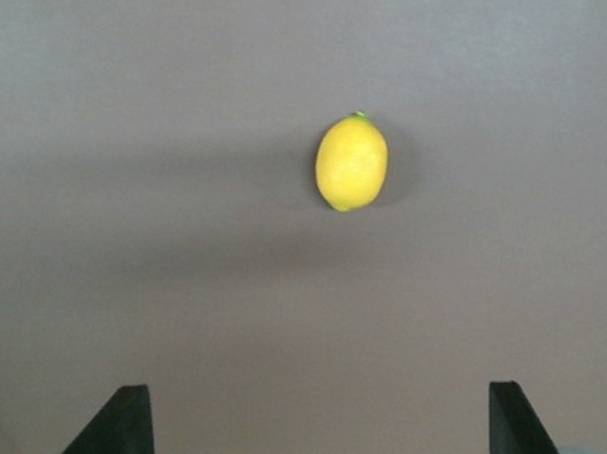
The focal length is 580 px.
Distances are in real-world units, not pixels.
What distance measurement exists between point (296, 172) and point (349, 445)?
0.303 meters

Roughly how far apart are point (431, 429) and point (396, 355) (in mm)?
92

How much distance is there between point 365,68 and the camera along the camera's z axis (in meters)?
0.541

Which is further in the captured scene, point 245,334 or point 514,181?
point 245,334

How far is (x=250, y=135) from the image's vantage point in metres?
0.572

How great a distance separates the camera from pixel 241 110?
56.7cm

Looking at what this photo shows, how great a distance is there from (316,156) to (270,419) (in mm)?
296

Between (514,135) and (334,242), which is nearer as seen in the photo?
(514,135)

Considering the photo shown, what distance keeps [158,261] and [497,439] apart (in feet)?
1.688

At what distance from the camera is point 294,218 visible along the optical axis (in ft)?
1.927

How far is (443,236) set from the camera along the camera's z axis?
0.572m

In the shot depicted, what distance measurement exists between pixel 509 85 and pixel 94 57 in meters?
0.404

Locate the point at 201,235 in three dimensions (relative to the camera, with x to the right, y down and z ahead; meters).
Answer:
(-0.104, 0.007, 0.604)

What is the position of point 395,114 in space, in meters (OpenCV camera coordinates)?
(0.090, -0.109, 0.548)

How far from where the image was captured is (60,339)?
65.0 centimetres

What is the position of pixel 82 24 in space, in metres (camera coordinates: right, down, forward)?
(-0.213, -0.196, 0.562)

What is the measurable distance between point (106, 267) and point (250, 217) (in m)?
0.163

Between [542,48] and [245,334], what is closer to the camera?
[542,48]

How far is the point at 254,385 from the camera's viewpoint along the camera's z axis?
0.637 meters

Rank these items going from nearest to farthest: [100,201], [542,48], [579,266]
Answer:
[542,48], [579,266], [100,201]

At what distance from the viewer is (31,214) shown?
0.622 metres

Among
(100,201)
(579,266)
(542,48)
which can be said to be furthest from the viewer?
(100,201)

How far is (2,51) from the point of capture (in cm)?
57.8
